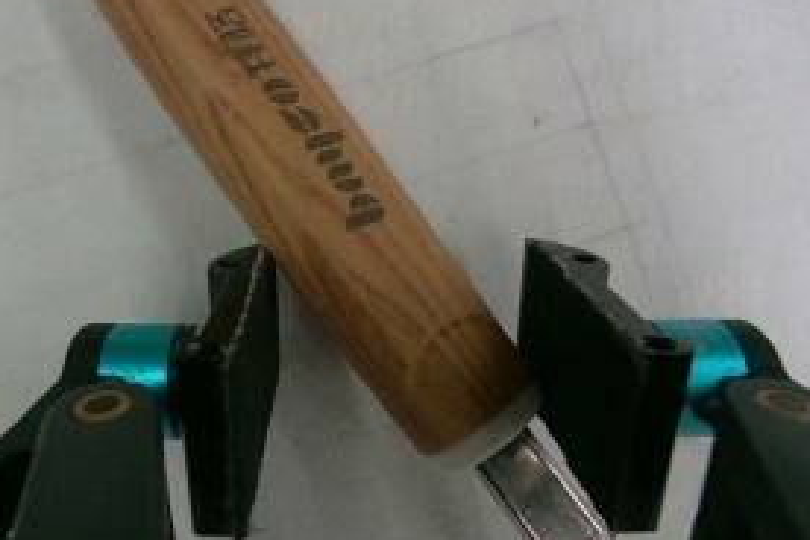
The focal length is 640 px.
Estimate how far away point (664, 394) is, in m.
0.064
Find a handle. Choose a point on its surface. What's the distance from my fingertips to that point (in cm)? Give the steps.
Where the fingertips would meet: pixel (383, 318), depth ≈ 11.2 cm
Handle: pixel (297, 168), depth ≈ 9.2 cm
Forward = object depth − fingertip depth = 9.2 − 11.2 = -2.0 cm
Right of the fingertips ≈ -1.4 cm
Down from the fingertips ≈ -2.3 cm
Distance = √(forward² + right² + down²) = √((-2.0)² + (-1.4)² + (-2.3)²) = 3.4 cm
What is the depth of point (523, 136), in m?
0.113
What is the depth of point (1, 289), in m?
0.107
